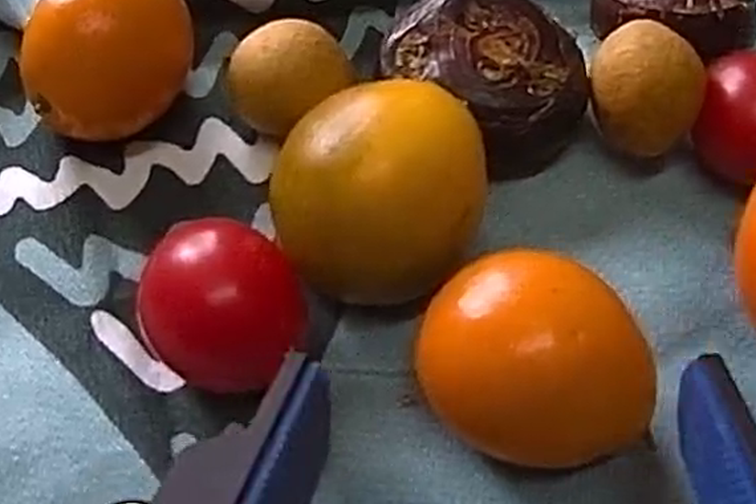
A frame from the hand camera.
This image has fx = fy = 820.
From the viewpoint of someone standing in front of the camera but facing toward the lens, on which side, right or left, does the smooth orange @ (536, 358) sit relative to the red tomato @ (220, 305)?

left

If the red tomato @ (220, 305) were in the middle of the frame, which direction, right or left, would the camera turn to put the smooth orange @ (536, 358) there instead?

right

